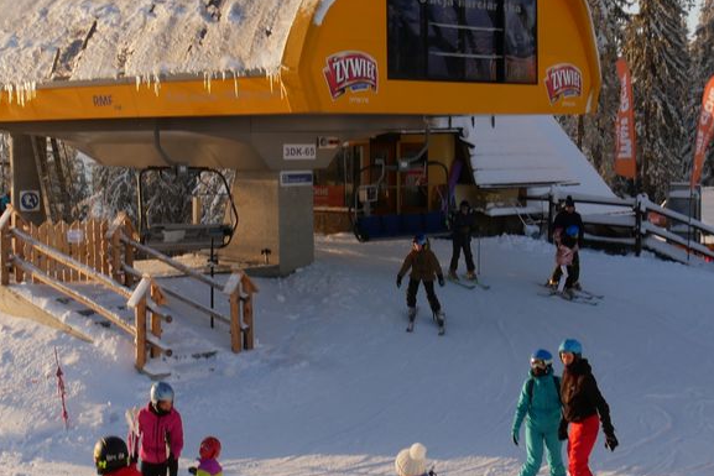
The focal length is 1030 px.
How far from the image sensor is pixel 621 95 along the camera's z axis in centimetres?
3309

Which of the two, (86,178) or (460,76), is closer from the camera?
(460,76)

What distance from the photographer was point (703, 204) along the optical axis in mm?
34087

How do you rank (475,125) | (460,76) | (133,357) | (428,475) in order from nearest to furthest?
(428,475), (133,357), (460,76), (475,125)

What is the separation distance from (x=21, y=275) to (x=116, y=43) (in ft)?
13.6

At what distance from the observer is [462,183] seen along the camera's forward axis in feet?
85.2

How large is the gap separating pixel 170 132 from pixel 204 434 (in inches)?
306

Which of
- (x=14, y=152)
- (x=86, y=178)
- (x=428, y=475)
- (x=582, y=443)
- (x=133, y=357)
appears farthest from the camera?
(x=86, y=178)

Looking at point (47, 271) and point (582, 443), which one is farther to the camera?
point (47, 271)

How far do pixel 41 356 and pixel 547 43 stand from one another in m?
10.2

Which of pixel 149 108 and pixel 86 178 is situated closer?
pixel 149 108

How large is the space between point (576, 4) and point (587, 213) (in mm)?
9787

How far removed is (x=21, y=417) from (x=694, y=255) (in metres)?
17.7

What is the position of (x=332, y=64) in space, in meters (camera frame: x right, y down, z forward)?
(-0.37, -2.53, 14.93)

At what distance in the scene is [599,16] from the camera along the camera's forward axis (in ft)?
131

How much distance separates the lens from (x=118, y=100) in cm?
1684

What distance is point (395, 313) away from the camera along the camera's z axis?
16942 millimetres

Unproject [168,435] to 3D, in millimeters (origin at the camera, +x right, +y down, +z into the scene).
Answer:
(-1576, 1651, 8639)

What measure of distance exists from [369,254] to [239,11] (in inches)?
268

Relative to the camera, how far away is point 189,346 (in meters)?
14.8

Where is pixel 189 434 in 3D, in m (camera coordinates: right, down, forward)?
(-2.02, 2.37, 12.48)

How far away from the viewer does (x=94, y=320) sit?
49.7 ft

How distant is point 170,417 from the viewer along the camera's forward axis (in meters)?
8.67
